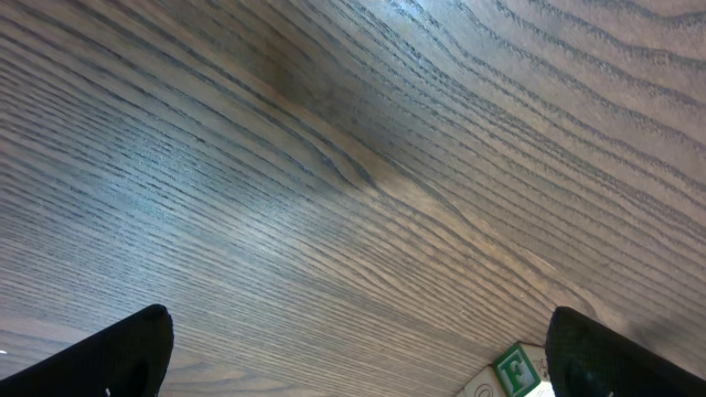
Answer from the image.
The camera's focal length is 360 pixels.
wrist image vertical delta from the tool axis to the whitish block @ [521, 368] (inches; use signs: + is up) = -5.3
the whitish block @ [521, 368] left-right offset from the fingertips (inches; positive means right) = 4.4
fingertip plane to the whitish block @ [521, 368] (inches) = 3.7
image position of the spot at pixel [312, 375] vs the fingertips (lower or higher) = lower
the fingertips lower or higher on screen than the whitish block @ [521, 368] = higher
